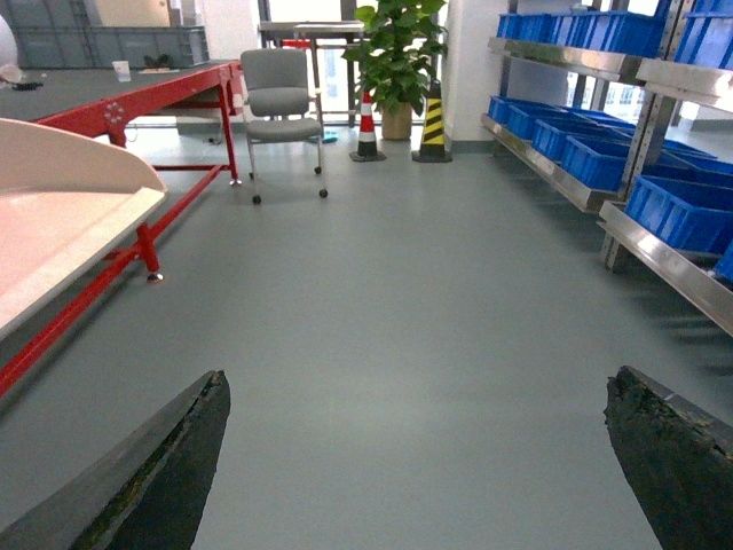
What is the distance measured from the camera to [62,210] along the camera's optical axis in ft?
1.099

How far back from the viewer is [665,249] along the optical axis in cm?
160.1

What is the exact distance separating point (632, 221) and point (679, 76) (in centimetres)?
53.0

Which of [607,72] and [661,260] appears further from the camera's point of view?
[607,72]

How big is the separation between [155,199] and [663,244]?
174.9cm

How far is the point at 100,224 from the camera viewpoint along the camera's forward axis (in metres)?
0.314

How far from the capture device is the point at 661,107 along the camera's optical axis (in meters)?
1.847

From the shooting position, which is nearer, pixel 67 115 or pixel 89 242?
pixel 89 242

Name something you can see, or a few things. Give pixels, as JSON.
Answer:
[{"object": "potted plant", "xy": [395, 59]}, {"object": "grey chair", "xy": [281, 109]}]

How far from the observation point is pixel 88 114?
1.603 meters

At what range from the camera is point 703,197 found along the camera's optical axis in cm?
174.1

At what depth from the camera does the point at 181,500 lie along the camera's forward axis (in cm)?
8.0

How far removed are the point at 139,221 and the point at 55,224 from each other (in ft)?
0.179

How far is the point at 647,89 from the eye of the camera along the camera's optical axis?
1756mm

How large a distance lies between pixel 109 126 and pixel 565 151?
85.02 inches

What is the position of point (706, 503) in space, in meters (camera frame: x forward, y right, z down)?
(0.071, 0.052, 0.035)

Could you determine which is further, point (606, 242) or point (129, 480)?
point (606, 242)

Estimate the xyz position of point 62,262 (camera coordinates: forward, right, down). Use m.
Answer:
(0.281, -0.193, -0.013)
